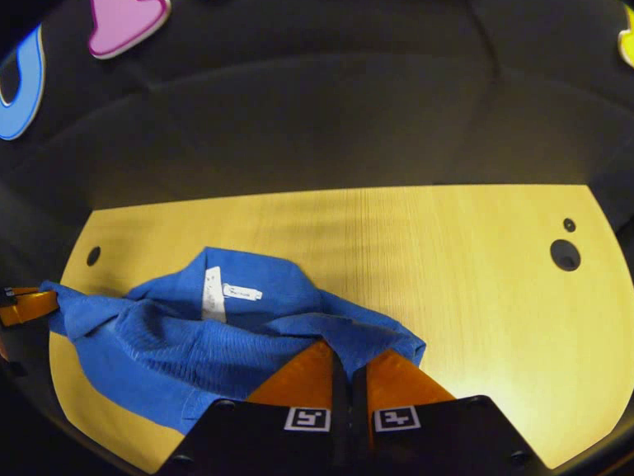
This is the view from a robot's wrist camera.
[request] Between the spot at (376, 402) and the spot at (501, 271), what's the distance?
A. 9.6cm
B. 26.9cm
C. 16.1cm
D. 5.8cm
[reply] B
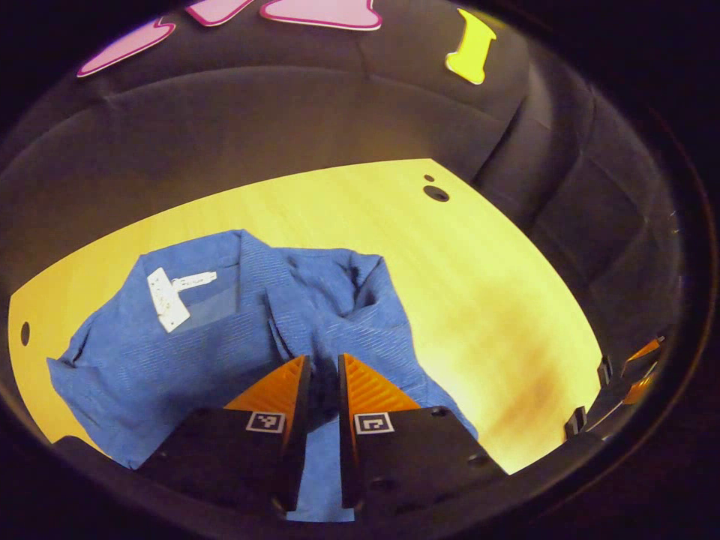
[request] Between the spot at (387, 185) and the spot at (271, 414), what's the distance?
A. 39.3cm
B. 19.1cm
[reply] A
